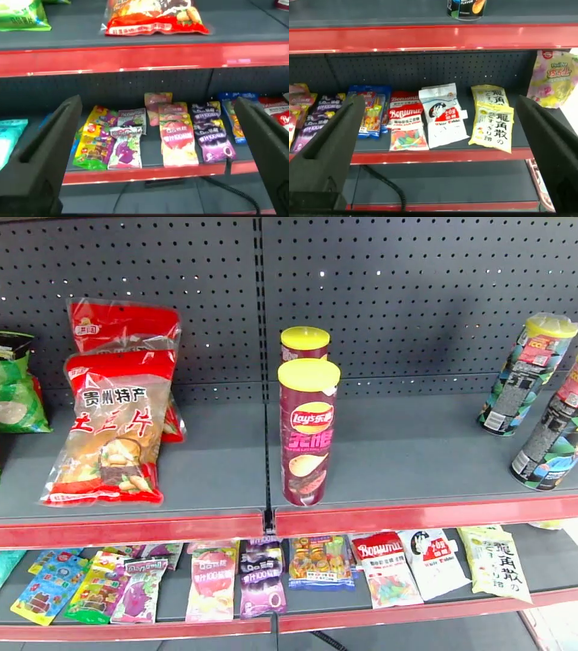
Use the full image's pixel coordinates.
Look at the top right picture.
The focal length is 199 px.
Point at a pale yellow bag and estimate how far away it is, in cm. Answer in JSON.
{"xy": [558, 76], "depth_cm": 69.1}
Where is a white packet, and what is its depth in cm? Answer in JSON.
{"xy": [439, 114], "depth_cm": 68.3}
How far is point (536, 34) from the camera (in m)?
0.332
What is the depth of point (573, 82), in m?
0.696
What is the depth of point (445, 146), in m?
0.646
